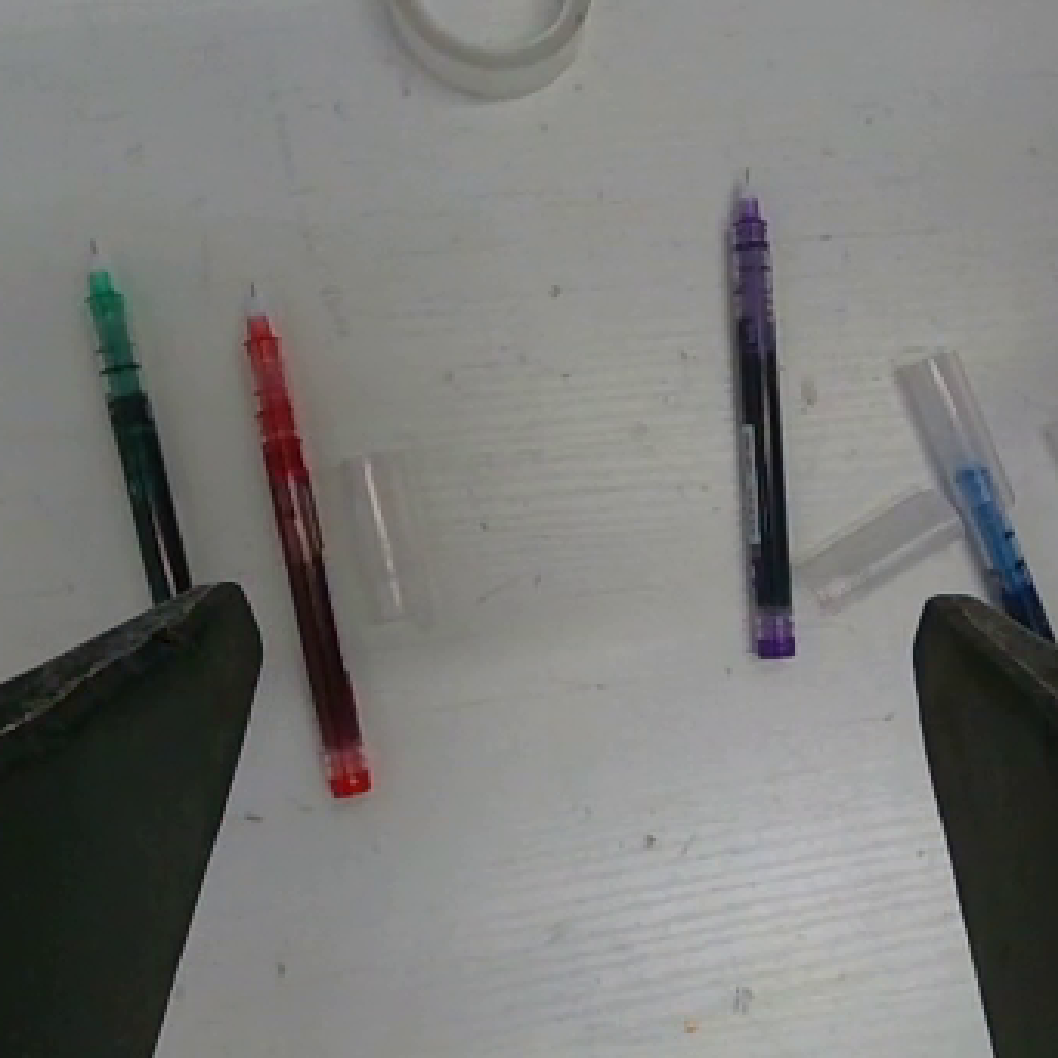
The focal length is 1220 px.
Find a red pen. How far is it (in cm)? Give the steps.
Position in the image: (301, 558)
Edges: (253, 311), (352, 796)
Apparent size = sqrt((352 - 253)^2 + (796 - 311)^2) = 495 px
Real size: about 11.7 cm
Depth = focal length * real size / apparent size = 1220 * 11.7 / 495 = 28.8 cm
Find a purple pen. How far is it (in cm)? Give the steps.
Position in the image: (759, 425)
Edges: (743, 184), (773, 659)
Apparent size = sqrt((773 - 743)^2 + (659 - 184)^2) = 476 px
Real size: about 12.1 cm
Depth = focal length * real size / apparent size = 1220 * 12.1 / 476 = 31.0 cm
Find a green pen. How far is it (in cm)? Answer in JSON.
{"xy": [128, 425], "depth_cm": 28.2}
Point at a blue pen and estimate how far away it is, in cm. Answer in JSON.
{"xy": [988, 527], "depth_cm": 31.0}
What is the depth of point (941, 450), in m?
0.314
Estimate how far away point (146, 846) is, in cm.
12.0
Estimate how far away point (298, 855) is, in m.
0.286
